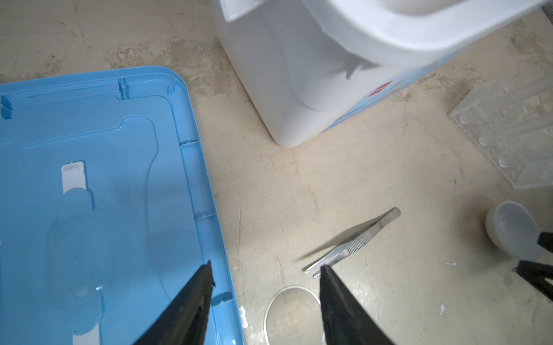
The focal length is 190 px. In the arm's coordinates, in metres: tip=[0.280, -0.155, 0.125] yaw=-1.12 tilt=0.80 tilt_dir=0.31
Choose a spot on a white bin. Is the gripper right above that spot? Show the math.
White bin: pixel (317, 55)
Where the gripper would land: (247, 255)
Gap right in the picture ≈ 0.021 m
Gap up in the picture ≈ 0.096 m
Picture right, in the arm's axes = (cos(yaw), sin(yaw)) = (cos(-1.12), sin(-1.12)) = (0.436, -0.900)
Picture up, in the arm's axes = (-sin(yaw), cos(yaw)) = (0.900, 0.436)
Move = gap right × picture right + gap up × picture up = 0.021 × (0.436, -0.900) + 0.096 × (0.900, 0.436) = (0.096, 0.023) m
Target = tip + move = (0.280, -0.155) + (0.096, 0.023) = (0.376, -0.132) m
Distance to move = √(0.096² + 0.023²) = 0.099 m
Lined up (within 0.02 m)? 0.099 ≥ 0.02, so no
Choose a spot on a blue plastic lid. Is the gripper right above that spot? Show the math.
Blue plastic lid: pixel (110, 228)
Where the gripper would land: (247, 255)
Gap right in the picture ≈ -0.130 m
Gap up in the picture ≈ 0.025 m
Picture right, in the arm's axes = (cos(yaw), sin(yaw)) = (cos(-1.12), sin(-1.12)) = (0.436, -0.900)
Picture up, in the arm's axes = (-sin(yaw), cos(yaw)) = (0.900, 0.436)
Move = gap right × picture right + gap up × picture up = -0.130 × (0.436, -0.900) + 0.025 × (0.900, 0.436) = (-0.034, 0.128) m
Target = tip + move = (0.280, -0.155) + (-0.034, 0.128) = (0.246, -0.027) m
Distance to move = √((-0.034)² + 0.128²) = 0.132 m
Lined up (within 0.02 m)? 0.132 ≥ 0.02, so no
